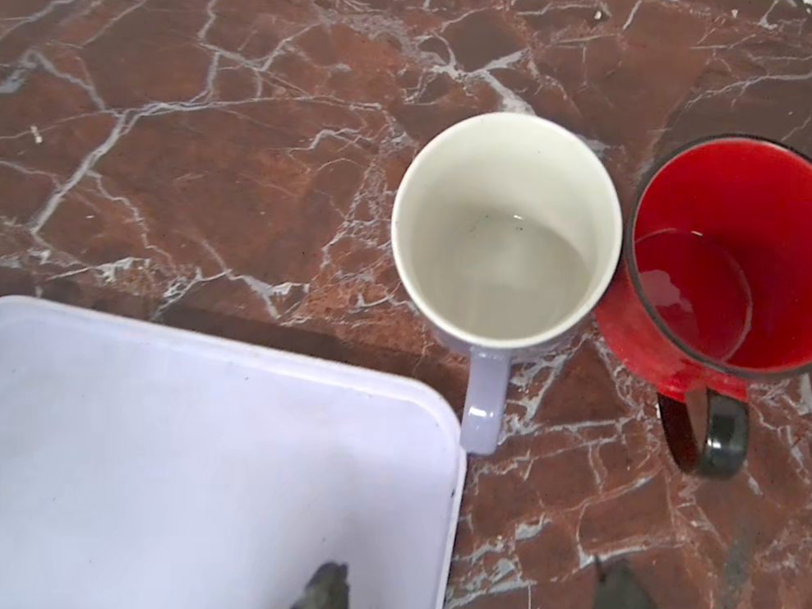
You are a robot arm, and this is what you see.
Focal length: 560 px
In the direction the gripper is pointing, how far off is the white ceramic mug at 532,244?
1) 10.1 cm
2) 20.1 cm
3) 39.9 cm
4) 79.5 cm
2) 20.1 cm
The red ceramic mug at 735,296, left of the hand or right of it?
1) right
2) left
1) right
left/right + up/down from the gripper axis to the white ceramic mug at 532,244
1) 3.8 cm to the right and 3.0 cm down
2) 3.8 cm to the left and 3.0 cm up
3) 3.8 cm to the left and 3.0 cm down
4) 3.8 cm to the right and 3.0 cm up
1) 3.8 cm to the right and 3.0 cm down
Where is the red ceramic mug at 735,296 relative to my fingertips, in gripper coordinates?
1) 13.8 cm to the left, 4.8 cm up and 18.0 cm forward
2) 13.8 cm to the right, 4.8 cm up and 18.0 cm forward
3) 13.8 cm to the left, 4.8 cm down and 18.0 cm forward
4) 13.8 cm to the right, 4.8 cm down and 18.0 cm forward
4) 13.8 cm to the right, 4.8 cm down and 18.0 cm forward
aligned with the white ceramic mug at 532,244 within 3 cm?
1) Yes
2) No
2) No
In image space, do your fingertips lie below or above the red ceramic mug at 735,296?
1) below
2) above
1) below
